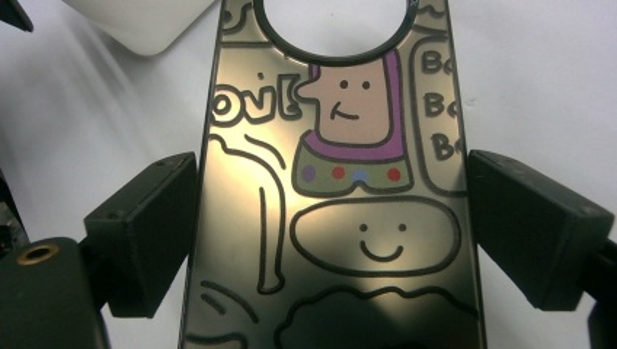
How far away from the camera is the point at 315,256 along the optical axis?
0.076m

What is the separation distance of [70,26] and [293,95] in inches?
11.10

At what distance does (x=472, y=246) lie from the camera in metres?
0.076

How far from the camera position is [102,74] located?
0.774ft

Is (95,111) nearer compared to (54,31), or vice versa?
(95,111)

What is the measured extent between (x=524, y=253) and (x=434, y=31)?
64mm

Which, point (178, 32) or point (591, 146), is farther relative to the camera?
point (178, 32)

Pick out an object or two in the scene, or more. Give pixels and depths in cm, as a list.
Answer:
- case (342,146): 8.2 cm

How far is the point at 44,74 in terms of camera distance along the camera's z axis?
256mm

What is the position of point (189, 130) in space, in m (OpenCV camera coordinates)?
(-0.073, -0.027, 0.197)

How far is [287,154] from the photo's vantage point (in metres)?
0.083

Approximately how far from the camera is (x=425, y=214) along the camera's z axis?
0.077 metres

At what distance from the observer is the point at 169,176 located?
73 millimetres

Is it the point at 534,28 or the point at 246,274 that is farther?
the point at 534,28

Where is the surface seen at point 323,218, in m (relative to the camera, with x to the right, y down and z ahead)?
(0.004, 0.011, 0.078)

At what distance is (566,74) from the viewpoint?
0.142m

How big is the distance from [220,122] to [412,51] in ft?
0.189

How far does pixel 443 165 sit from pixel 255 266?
0.053m
